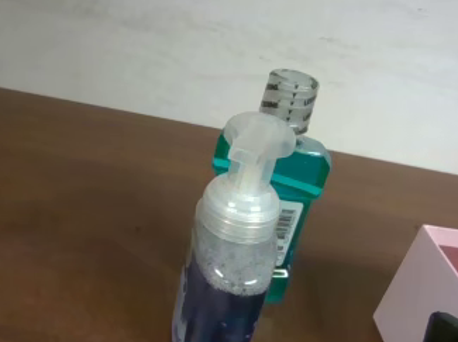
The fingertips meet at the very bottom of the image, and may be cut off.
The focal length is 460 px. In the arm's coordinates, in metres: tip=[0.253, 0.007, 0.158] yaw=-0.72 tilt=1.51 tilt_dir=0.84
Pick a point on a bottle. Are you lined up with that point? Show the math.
Bottle: pixel (226, 275)
Spot straight below the gripper: below the picture
Error right in the picture ≈ 0.027 m
Error up in the picture ≈ 0.110 m
Picture right, in the arm's axes = (cos(yaw), sin(yaw)) = (cos(-0.72), sin(-0.72)) = (0.752, -0.659)
Picture up, in the arm's axes = (-sin(yaw), cos(yaw)) = (0.659, 0.752)
Move = error right × picture right + error up × picture up = 0.027 × (0.752, -0.659) + 0.110 × (0.659, 0.752) = (0.093, 0.065) m
New position = tip + move = (0.253, 0.007) + (0.093, 0.065) = (0.346, 0.072) m
Length of the move = √(0.093² + 0.065²) = 0.113 m
Lined up (within 0.02 m)? 0.113 ≥ 0.02, so no
